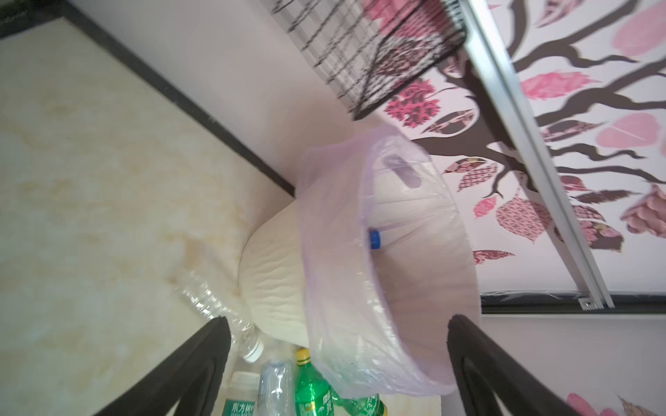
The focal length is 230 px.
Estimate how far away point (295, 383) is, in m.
0.390
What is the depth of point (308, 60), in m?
0.352
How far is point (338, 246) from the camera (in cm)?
19.7
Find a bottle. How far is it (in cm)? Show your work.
Location: (244, 384)
Opposite edges: (226, 392), (257, 397)
Apparent size = √((257 − 226)² + (397 − 392)²) = 31 px
Real size ≈ 4.2 cm
Distance = focal length × real size ÷ apparent size = 230 × 4.2 ÷ 31 = 31.2 cm
